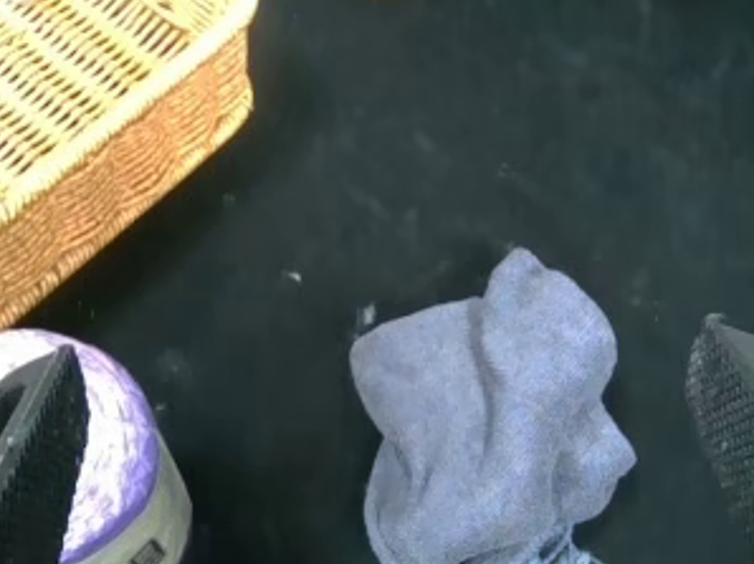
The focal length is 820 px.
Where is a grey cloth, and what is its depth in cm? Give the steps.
Location: (484, 370)
Edge pixels: (374, 464), (614, 425)
Apparent size = √((614 − 374)² + (464 − 425)²) = 243 px
Physical size ≈ 8.7 cm
Depth = focal length × physical size ÷ apparent size = 820 × 8.7 ÷ 243 = 29.4 cm
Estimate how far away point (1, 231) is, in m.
0.28
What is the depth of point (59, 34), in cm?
36.6
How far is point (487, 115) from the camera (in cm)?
38.2
